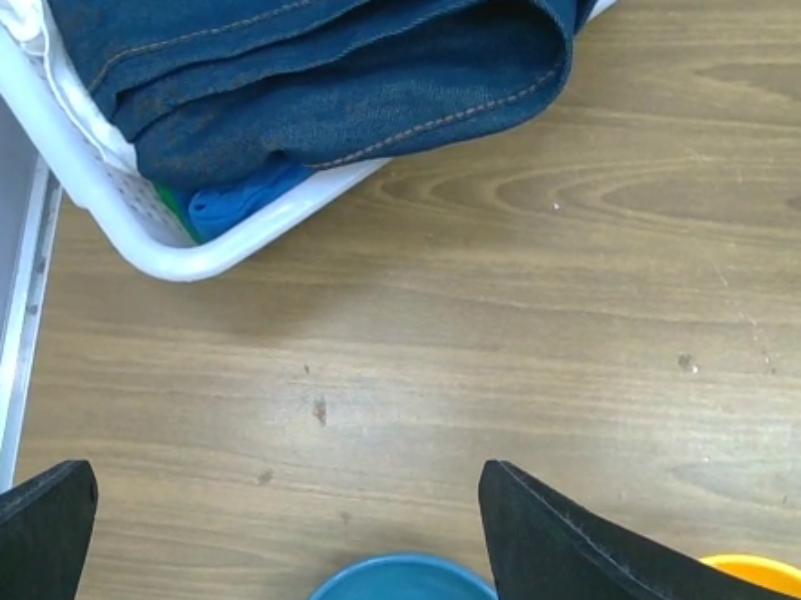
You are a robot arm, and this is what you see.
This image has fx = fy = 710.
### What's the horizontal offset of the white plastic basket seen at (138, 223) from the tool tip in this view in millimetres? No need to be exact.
70 millimetres left

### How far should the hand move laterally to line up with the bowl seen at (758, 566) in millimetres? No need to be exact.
195 millimetres right

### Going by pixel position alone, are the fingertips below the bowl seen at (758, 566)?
no

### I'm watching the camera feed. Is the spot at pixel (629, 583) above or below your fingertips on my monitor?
below

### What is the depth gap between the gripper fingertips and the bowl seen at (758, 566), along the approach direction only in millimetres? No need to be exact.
about 51 millimetres

